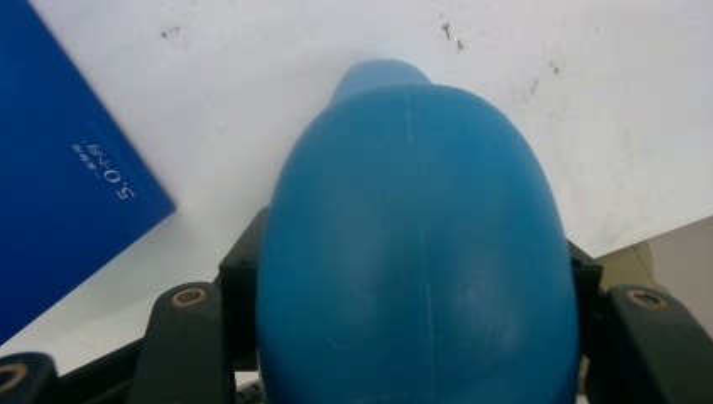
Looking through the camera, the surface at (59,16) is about 8 inches away.
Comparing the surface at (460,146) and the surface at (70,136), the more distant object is the surface at (70,136).
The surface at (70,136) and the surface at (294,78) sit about 5 inches from each other.
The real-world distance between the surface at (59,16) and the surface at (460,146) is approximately 10 inches.
